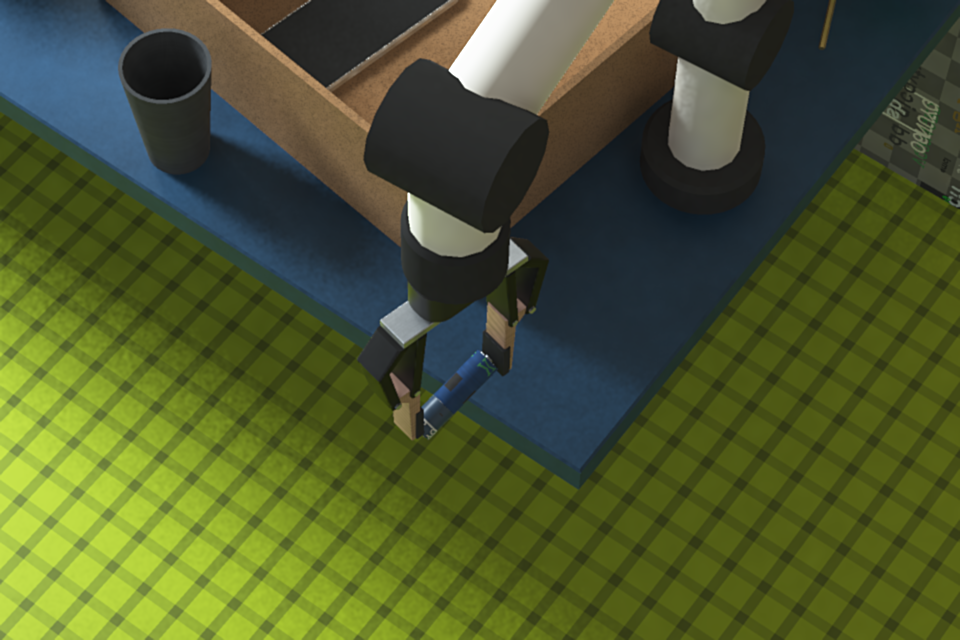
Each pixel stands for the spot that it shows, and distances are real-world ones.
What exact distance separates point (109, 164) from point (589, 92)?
0.379 metres

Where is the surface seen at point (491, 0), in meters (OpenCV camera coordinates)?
(0.009, -0.257, 1.998)

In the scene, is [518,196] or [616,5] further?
[616,5]

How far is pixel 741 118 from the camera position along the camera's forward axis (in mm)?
1841

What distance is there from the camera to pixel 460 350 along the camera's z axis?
1.835 m

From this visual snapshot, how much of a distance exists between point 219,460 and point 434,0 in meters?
0.657

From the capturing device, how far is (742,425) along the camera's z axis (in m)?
2.488

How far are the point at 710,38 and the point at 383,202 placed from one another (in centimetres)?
28.2

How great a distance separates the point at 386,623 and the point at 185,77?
2.274 ft

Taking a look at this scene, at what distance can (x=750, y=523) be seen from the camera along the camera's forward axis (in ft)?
7.979

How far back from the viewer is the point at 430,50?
197.2 cm

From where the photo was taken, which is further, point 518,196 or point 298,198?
point 298,198

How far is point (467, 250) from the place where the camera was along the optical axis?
56.27 inches

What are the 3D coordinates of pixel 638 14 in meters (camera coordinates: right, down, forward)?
(0.127, -0.245, 1.992)

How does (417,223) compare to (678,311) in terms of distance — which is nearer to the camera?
(417,223)

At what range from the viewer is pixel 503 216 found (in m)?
1.394

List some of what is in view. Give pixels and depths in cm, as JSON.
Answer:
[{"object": "battery", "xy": [456, 392], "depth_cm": 160.5}]

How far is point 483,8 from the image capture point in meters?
1.994
